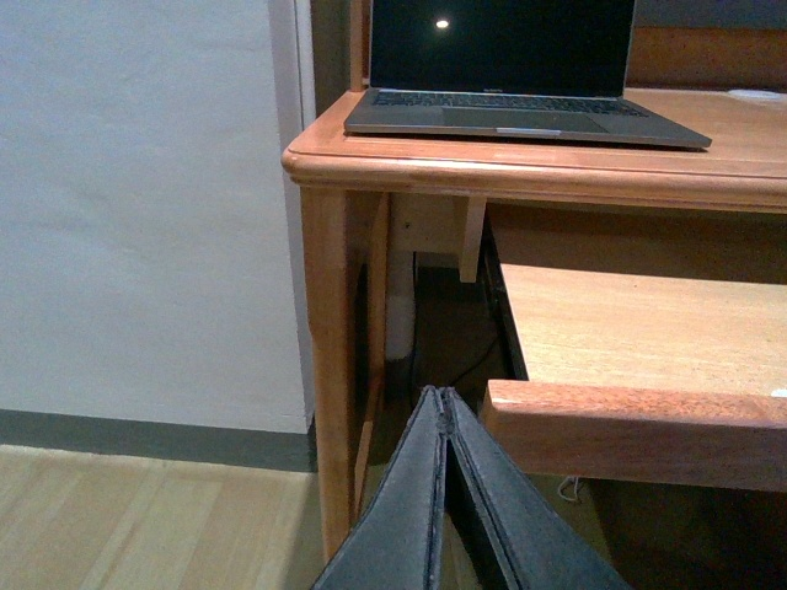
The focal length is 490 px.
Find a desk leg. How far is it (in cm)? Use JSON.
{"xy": [324, 208], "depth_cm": 38.3}
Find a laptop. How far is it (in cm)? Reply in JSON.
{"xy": [496, 92], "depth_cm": 57.2}
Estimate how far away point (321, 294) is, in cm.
42.9
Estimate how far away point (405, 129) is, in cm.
39.7
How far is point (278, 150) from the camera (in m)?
0.661
